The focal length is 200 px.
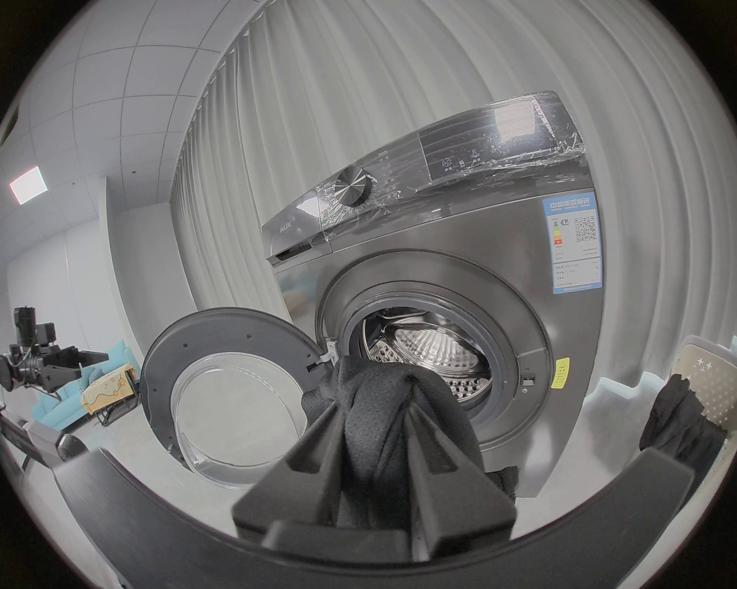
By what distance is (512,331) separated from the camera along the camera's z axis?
0.759 ft

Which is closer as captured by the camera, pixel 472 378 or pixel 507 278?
pixel 507 278

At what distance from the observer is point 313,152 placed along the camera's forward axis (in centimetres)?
76.9

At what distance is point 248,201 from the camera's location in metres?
1.087

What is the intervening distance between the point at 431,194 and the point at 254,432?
0.531m

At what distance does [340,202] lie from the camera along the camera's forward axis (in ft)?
0.898

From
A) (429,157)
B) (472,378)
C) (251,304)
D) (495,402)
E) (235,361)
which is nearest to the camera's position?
(429,157)

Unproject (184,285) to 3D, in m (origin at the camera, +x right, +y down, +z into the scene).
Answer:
(-3.181, -0.154, 2.685)

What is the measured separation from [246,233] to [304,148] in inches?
29.27

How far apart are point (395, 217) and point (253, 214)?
120.0 centimetres

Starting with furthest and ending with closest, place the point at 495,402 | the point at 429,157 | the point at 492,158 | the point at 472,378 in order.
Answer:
the point at 472,378 > the point at 495,402 > the point at 429,157 > the point at 492,158

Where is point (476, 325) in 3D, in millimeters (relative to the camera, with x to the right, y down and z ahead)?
(148, 43, 253)

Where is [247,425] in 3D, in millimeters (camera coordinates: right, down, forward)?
(-251, 271, 326)

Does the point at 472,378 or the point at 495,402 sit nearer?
the point at 495,402

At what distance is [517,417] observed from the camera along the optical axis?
0.844 feet

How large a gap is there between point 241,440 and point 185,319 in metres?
0.277

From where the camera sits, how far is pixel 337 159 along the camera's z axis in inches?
28.92

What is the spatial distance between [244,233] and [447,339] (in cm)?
139.2

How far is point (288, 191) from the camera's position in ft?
2.853

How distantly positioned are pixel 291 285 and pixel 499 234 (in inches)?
15.89

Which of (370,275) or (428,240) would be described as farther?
(370,275)

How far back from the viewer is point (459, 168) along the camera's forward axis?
19.0cm

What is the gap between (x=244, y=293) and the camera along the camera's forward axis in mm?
1479
